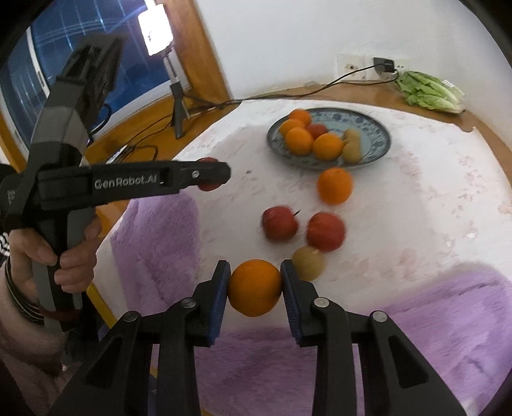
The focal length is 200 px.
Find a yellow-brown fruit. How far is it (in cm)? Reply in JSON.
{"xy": [309, 263], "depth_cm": 13.2}
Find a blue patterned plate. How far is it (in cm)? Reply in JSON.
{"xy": [374, 134], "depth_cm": 22.8}
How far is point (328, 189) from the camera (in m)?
0.170
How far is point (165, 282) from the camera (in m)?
0.146
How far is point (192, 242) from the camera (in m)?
0.187
